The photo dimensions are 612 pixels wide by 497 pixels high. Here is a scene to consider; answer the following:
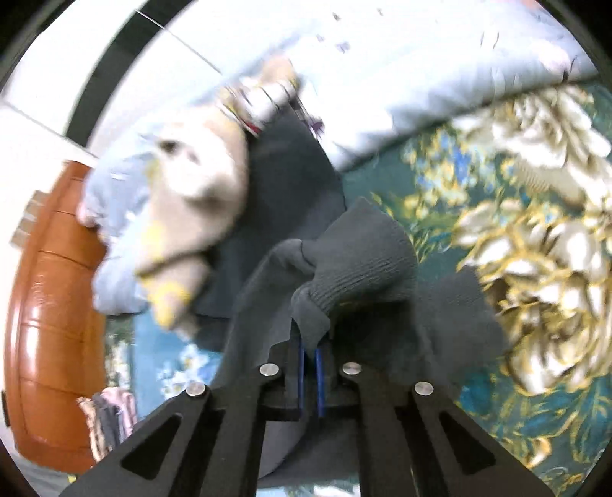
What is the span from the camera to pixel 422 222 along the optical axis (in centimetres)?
21.7

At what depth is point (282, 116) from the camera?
30.2 centimetres

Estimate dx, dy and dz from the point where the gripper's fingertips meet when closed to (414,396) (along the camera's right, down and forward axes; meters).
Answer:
(0.032, 0.004, -0.072)

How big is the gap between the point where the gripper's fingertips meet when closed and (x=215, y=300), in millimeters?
194

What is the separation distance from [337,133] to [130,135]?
2.682 ft

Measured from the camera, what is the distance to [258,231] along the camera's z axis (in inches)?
10.59

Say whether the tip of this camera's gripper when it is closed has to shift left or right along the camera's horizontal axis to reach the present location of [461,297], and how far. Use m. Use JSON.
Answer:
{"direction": "right", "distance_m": 0.114}

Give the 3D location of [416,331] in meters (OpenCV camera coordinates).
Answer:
(0.078, 0.049, 0.146)

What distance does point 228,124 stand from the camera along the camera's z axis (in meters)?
0.24

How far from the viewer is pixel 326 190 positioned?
0.28m

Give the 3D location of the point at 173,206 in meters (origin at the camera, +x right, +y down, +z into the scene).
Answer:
(-0.161, -0.067, 0.249)

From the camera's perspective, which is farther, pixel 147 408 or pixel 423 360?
pixel 147 408

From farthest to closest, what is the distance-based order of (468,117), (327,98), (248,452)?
(327,98) → (468,117) → (248,452)

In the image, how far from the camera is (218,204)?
0.24 m

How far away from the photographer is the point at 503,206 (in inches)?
6.64

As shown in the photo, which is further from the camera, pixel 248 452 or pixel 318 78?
pixel 318 78

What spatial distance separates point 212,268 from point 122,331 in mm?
701

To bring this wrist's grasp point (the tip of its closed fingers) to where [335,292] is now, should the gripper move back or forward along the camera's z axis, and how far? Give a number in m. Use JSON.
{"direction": "back", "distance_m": 0.031}

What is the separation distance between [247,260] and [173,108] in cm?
74.9

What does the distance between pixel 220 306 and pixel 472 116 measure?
1.377 feet

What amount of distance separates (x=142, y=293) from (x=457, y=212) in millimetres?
663

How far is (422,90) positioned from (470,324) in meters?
0.27

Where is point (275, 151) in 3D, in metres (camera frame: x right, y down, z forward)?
(-0.038, -0.141, 0.278)

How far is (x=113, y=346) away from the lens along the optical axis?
686mm

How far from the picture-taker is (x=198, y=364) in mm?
343

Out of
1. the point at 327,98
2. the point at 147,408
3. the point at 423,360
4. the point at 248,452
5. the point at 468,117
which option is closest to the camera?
the point at 248,452
